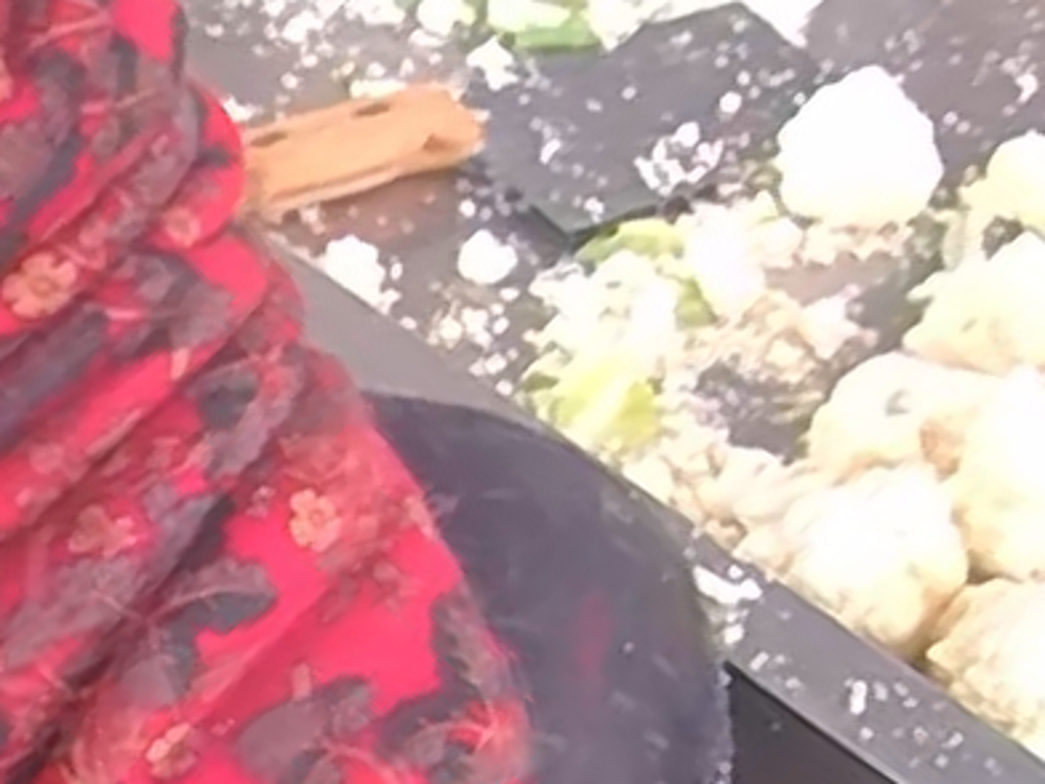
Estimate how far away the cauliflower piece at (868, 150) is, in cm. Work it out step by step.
Edges: (773, 163), (942, 162)
Physical size ~ 6.6 cm
Size in pixels = sqrt((942 - 773)**2 + (163 - 162)**2) = 169 px
Focal length ~ 1720 px
Distance = focal length * physical size / size in pixels = 1720 * 6.6 / 169 = 67.2 cm
